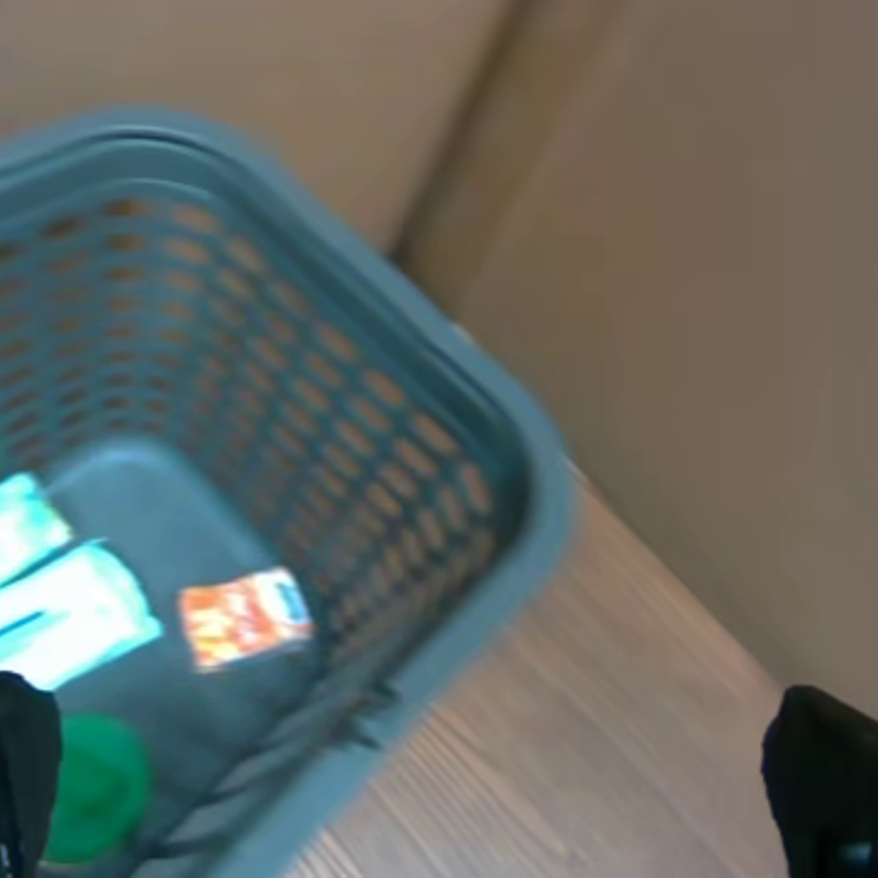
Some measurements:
(1) Fingertips: closer than 25 centimeters to the grey grid basket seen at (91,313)?
(a) No
(b) Yes
Solution: a
